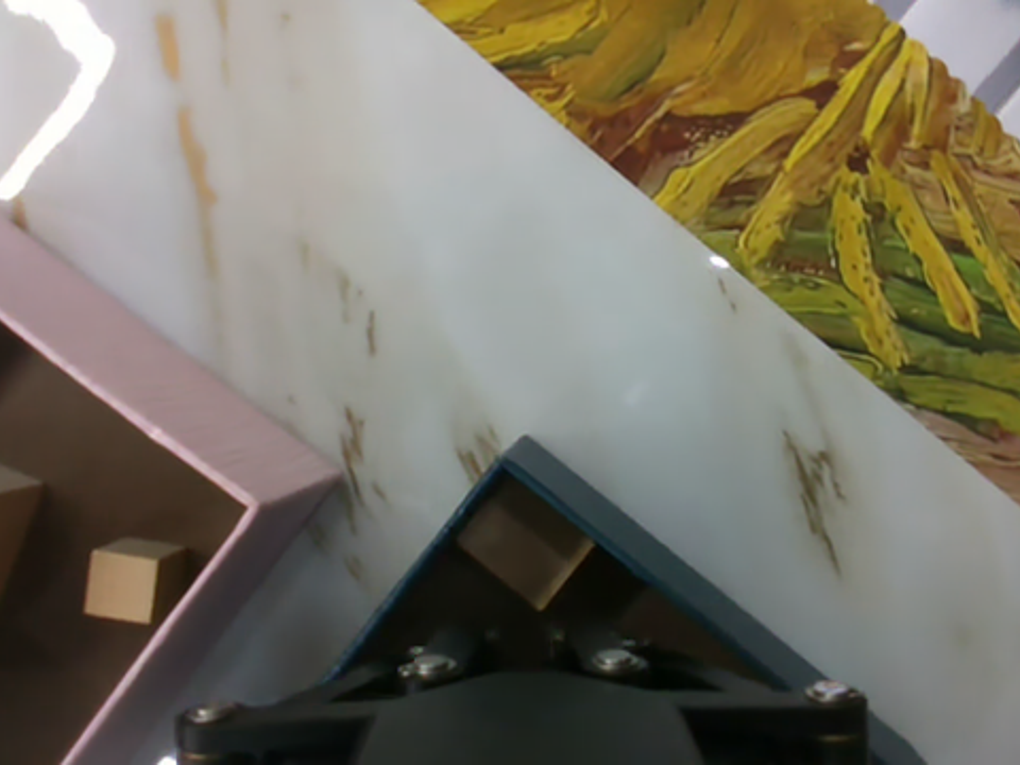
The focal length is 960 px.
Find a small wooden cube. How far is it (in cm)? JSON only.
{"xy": [139, 566], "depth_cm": 27.2}
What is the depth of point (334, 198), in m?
0.29
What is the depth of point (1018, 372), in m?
0.28
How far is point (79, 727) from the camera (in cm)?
29.6
